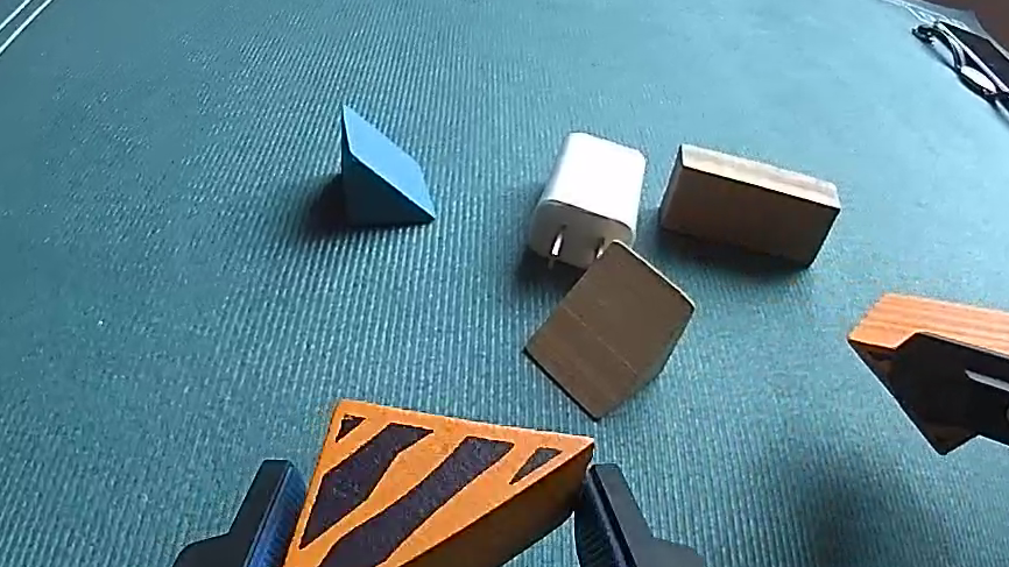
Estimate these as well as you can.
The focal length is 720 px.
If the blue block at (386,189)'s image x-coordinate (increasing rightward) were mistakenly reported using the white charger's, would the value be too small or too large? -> Too large
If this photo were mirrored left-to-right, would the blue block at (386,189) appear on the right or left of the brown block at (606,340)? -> Right
